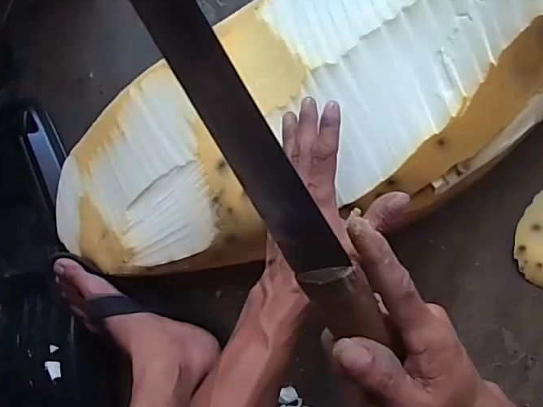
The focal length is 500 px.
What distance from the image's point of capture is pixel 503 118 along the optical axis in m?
0.426

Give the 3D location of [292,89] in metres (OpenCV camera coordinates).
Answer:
(0.020, -0.116, 0.493)

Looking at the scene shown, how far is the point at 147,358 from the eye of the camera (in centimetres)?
54.4

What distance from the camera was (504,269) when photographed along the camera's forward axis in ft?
1.648

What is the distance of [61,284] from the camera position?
1.984ft

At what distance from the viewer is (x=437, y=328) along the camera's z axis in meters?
0.266

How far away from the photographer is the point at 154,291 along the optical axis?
605mm

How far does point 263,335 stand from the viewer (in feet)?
1.292

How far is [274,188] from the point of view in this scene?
0.723 feet

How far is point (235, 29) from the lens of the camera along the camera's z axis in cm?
52.8

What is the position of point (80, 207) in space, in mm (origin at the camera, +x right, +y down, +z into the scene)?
(-244, 6, 598)

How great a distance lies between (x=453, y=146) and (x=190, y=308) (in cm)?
37.2

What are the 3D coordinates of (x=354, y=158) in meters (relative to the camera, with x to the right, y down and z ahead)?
(0.080, -0.043, 0.474)

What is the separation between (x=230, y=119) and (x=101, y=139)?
43.6 centimetres
